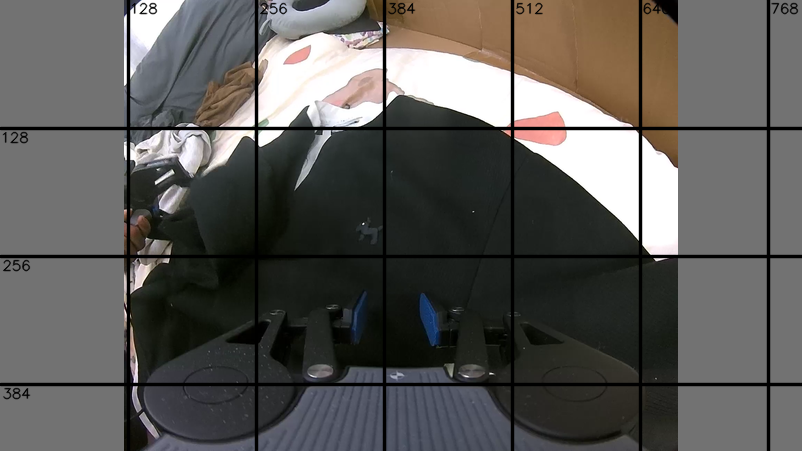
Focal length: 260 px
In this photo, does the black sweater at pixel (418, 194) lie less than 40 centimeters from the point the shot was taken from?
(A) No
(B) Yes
B

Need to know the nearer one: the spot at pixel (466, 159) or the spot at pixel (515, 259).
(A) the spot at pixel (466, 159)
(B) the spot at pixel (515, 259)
B

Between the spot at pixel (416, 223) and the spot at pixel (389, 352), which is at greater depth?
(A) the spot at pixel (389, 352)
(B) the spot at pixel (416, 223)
B

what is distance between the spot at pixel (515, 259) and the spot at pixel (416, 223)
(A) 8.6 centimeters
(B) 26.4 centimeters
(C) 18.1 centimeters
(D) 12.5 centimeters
A

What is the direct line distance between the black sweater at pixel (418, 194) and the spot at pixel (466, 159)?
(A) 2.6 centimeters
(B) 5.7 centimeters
B

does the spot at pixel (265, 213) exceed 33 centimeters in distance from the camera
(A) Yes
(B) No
B

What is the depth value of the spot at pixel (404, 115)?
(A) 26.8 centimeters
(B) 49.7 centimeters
A

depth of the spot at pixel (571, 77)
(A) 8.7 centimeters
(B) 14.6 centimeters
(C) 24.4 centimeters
C

